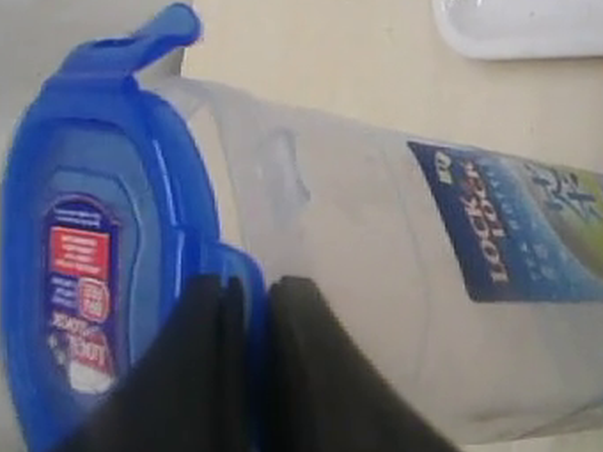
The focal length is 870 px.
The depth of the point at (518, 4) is 0.33 metres.
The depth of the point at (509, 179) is 0.19 metres.
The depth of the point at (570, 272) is 0.19 metres.
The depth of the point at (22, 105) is 0.53 metres.
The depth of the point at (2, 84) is 0.52 metres.
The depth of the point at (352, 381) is 0.09 metres.
